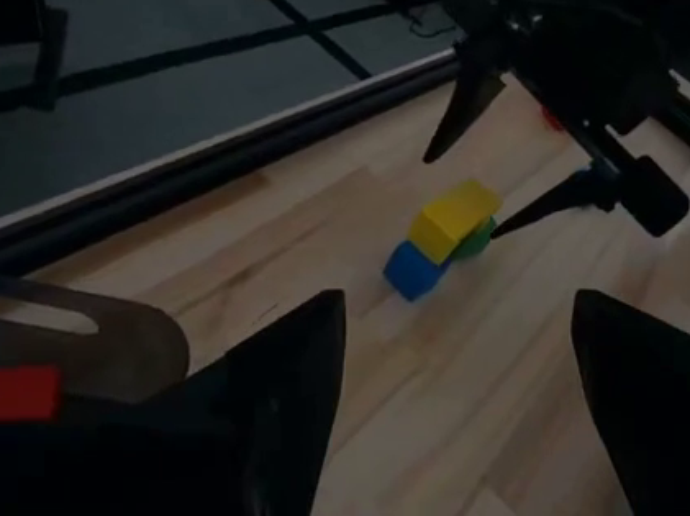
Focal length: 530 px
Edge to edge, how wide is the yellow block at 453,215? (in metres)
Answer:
0.029 m wide.
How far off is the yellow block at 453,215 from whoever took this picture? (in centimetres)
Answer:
Its depth is about 33.9 cm.
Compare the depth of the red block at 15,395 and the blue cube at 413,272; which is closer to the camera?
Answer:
I'd say the red block.
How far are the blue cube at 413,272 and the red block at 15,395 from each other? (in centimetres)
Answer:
That's roughly 21.3 cm.
